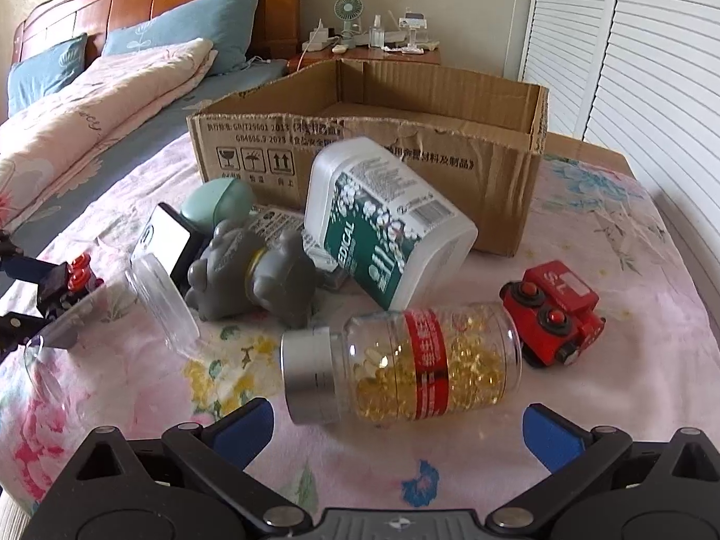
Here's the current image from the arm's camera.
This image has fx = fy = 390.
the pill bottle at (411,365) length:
9.1 centimetres
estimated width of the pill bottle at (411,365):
4.3 centimetres
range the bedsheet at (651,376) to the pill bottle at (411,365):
14.5 centimetres
